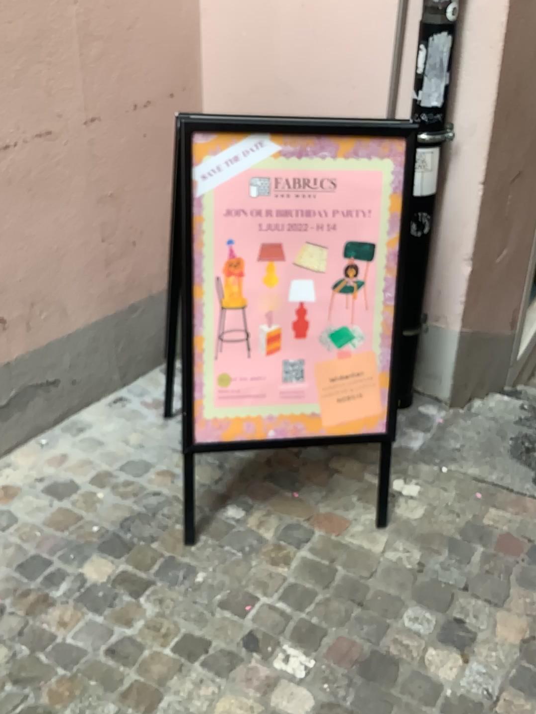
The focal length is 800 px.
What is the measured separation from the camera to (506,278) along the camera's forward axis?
3282 mm

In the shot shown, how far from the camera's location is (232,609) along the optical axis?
203 cm

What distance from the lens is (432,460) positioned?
2.78 metres

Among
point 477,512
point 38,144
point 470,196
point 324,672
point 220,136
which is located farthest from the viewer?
point 470,196

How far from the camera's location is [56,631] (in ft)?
6.27

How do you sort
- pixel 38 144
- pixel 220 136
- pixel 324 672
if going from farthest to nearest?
pixel 38 144 > pixel 220 136 > pixel 324 672

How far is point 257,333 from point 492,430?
123 centimetres

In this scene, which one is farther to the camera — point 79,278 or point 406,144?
point 79,278

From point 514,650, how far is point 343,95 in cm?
180

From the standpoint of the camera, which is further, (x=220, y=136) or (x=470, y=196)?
(x=470, y=196)

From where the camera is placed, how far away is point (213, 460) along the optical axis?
2.52m

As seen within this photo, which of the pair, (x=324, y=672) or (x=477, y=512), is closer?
(x=324, y=672)

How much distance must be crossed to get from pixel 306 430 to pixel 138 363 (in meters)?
1.05

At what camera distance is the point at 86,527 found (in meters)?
2.28

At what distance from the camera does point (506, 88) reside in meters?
2.58

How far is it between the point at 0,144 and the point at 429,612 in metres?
1.72

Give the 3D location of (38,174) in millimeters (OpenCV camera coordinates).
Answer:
(-681, -542, 2375)

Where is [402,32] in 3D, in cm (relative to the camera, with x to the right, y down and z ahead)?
(42, -100, 253)

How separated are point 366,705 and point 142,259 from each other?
5.75ft

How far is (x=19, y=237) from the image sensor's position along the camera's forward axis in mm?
2371

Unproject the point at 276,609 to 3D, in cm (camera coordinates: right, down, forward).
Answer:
(2, 65, 204)

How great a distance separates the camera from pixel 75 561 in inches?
84.5

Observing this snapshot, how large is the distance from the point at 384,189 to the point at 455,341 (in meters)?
1.09
